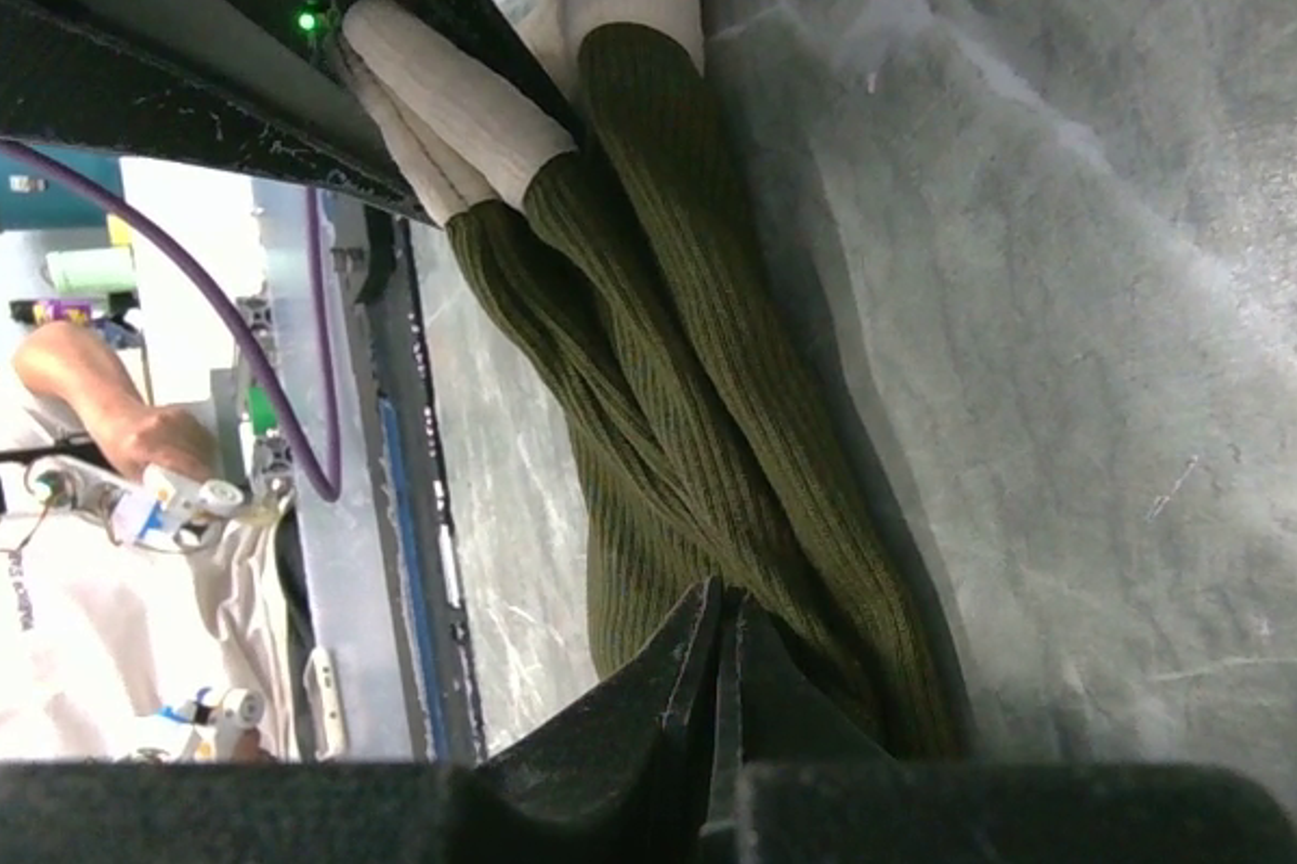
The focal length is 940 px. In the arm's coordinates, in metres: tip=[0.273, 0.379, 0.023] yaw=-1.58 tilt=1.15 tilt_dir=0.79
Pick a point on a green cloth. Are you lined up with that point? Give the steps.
Green cloth: at (618, 280)
Spot straight below the gripper: (777, 595)
Gap right in the image ≈ -0.007 m
Gap up in the image ≈ 0.050 m
Image right, in the arm's axes = (cos(yaw), sin(yaw)) = (cos(-1.58), sin(-1.58)) = (-0.009, -1.000)
Image up, in the arm's axes = (-sin(yaw), cos(yaw)) = (1.000, -0.009)
Move = gap right * image right + gap up * image up = -0.007 * (-0.009, -1.000) + 0.050 * (1.000, -0.009) = (0.050, 0.007) m
Goal = tip + move = (0.273, 0.379) + (0.050, 0.007) = (0.323, 0.386) m
Distance to move = sqrt(0.050^2 + 0.007^2) = 0.050 m
Lined up (within 0.02 m)? 0.050 >= 0.02, so no
